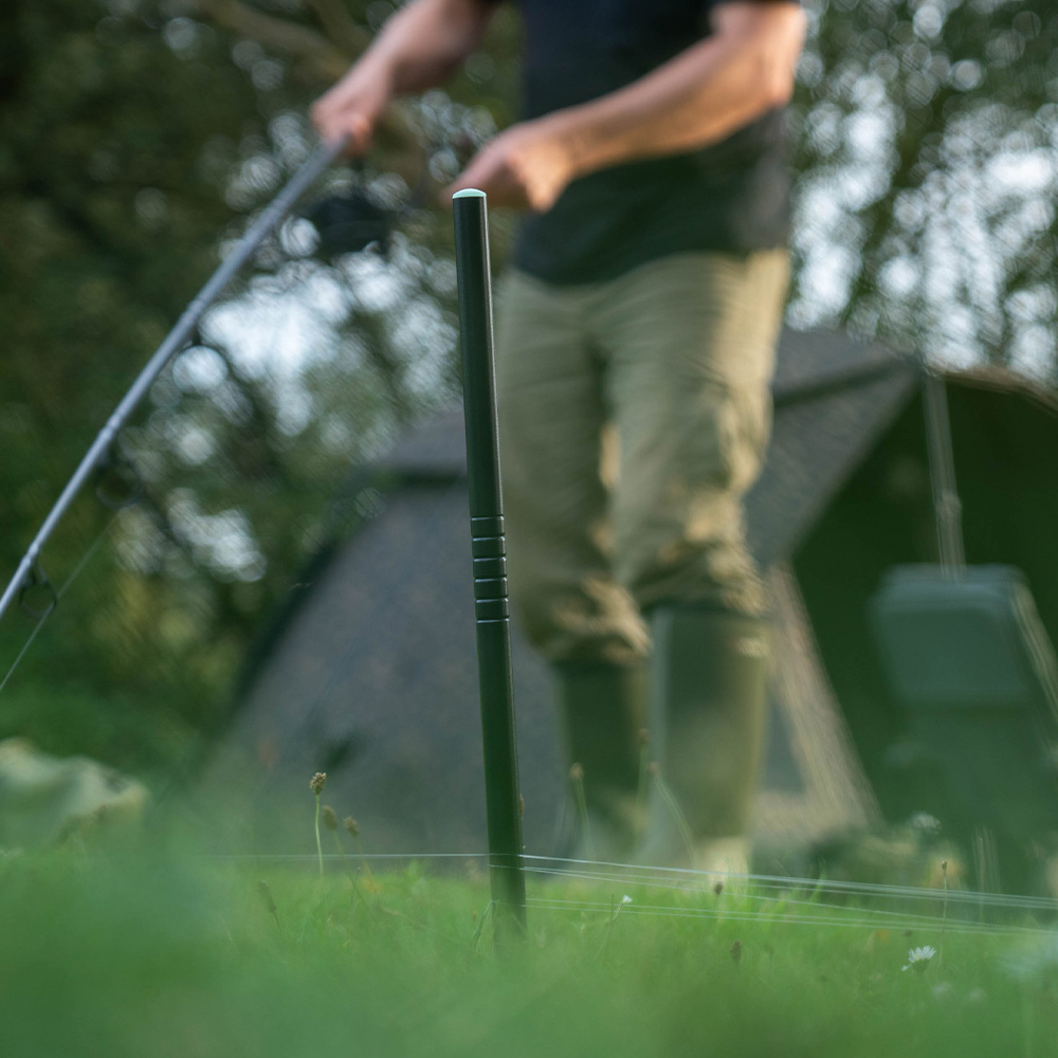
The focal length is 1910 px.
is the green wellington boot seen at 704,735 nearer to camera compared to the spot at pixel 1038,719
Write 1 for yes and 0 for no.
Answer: 1
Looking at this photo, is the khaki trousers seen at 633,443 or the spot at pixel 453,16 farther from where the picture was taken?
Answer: The farther one is the spot at pixel 453,16.
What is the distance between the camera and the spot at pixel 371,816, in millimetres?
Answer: Depth: 3624mm.
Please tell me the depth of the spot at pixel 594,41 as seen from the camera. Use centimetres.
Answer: Approximately 286cm.
